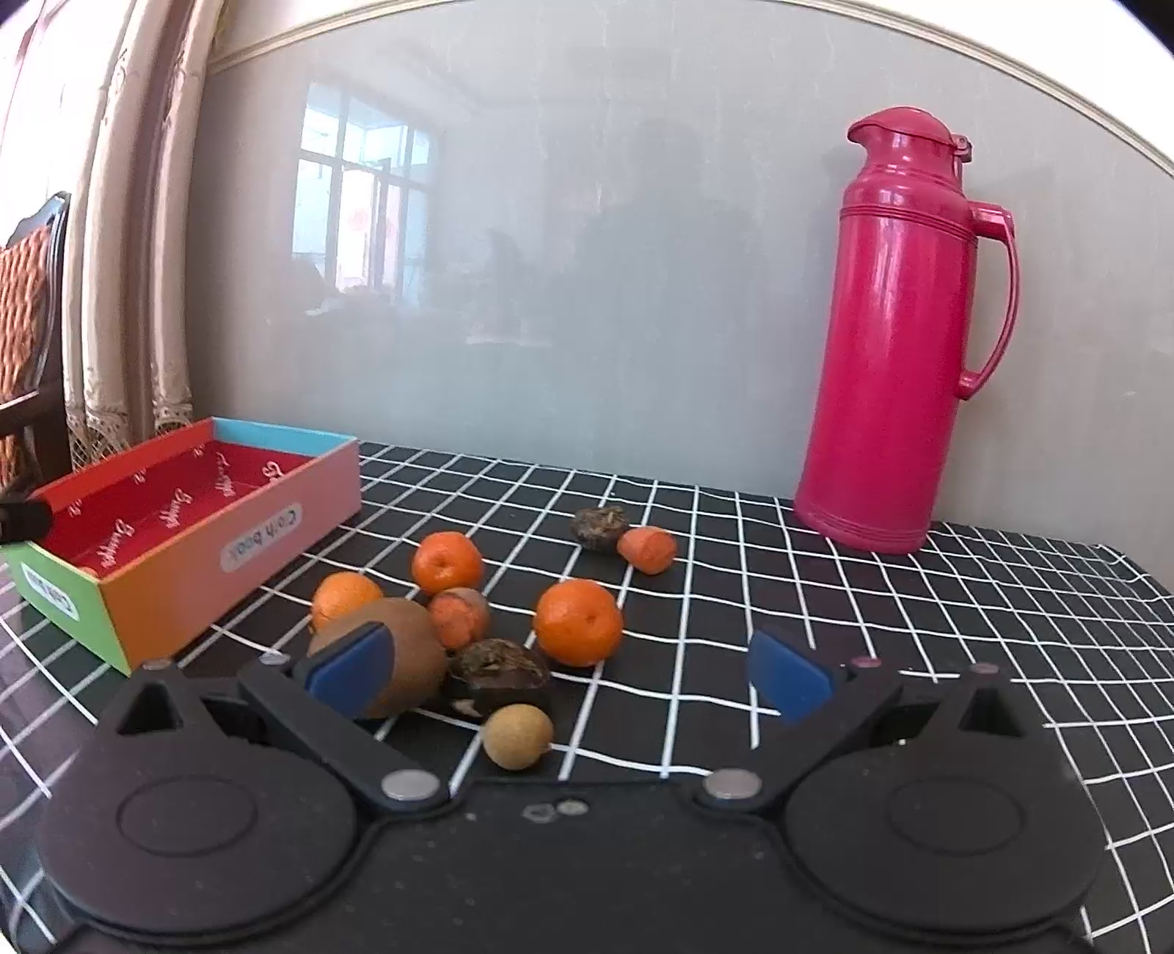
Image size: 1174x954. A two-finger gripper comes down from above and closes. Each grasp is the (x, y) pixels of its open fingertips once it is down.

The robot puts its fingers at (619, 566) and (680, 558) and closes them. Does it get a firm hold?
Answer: Yes

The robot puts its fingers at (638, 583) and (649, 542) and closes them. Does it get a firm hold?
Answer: Yes

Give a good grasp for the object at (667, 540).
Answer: [[612, 563], [683, 561]]

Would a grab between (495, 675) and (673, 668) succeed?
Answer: No

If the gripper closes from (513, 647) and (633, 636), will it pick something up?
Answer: Yes

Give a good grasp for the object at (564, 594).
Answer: [[490, 647], [655, 636]]

